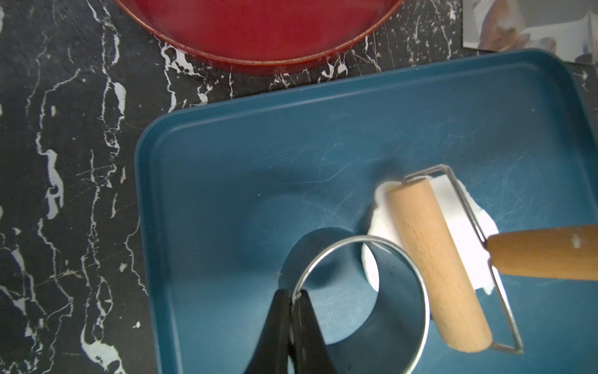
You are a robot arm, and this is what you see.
From the camera's viewpoint, the farther of the spot at pixel (297, 331) and the spot at pixel (154, 82) is the spot at pixel (154, 82).
The real-world distance between the spot at pixel (54, 293) and the spot at pixel (234, 68) is approximately 8.5 inches.
The spot at pixel (439, 44) and the spot at pixel (270, 27) sit about 6.3 inches from each other.
Seen from the camera, the spot at pixel (270, 27) lies at a depth of 7.5 inches.
